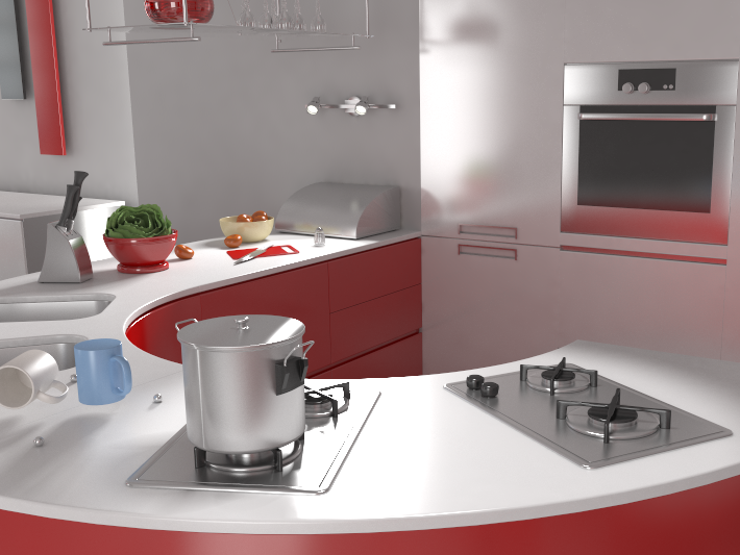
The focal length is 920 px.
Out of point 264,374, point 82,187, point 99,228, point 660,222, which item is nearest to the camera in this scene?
point 264,374

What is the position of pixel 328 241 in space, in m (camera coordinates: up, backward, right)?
(0.14, -3.48, -0.15)

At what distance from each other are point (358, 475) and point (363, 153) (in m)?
2.55

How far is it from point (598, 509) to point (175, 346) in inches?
64.9

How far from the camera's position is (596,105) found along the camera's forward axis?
317 cm

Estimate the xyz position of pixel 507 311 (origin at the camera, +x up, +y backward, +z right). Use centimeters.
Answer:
(-13, -352, 53)

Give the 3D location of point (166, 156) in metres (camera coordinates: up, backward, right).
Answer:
(0.57, -4.46, -0.96)

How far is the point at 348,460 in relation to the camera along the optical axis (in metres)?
1.41

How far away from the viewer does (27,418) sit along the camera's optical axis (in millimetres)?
1643

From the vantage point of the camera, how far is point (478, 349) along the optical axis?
3.62 metres

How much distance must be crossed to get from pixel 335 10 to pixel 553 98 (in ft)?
3.36

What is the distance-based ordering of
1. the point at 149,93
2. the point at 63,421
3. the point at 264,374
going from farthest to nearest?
the point at 149,93 > the point at 63,421 > the point at 264,374

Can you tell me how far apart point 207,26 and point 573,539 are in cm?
208

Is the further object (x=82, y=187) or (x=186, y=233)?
(x=82, y=187)

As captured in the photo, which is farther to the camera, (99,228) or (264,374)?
(99,228)

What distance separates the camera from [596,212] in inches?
127

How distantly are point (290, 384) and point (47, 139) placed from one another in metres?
4.28

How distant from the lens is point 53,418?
1638 millimetres

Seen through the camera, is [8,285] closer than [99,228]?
Yes

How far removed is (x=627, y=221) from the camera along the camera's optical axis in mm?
3175

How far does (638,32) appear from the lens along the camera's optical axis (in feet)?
9.97

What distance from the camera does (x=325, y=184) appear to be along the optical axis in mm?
3832

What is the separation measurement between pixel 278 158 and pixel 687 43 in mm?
1812
